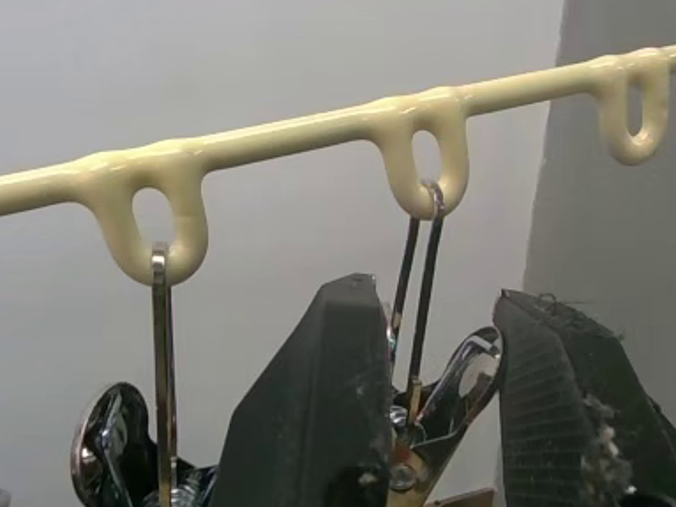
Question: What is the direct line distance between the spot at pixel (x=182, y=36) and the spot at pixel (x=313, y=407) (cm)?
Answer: 65.6

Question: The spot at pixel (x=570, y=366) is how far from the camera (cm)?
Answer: 7.4

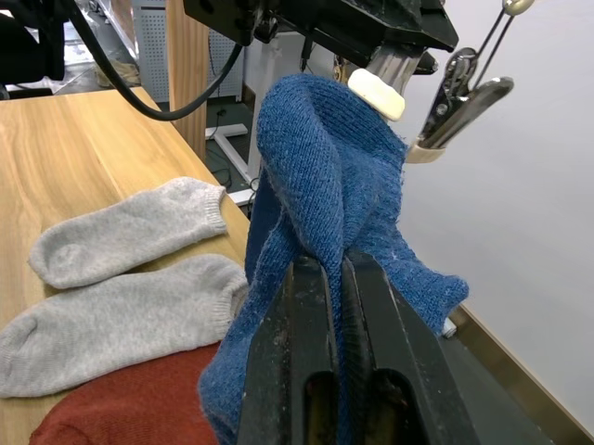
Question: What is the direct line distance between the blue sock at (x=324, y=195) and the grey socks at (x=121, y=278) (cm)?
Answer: 27.0

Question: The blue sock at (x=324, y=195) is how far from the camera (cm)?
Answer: 9.6

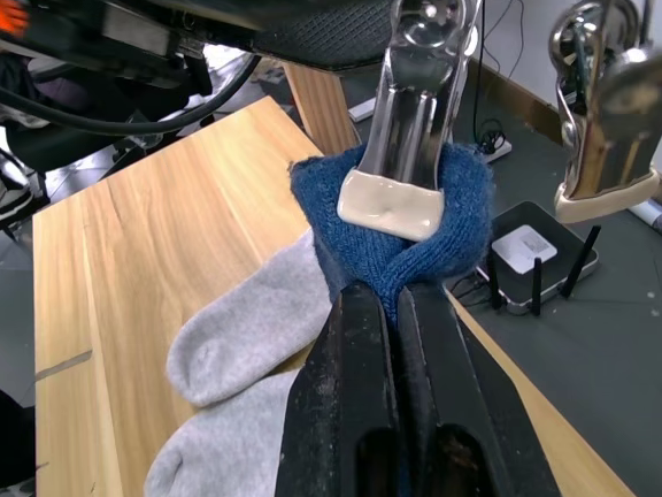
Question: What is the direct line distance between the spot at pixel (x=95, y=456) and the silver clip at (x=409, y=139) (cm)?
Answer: 32.4

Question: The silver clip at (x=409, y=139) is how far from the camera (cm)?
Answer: 9.7

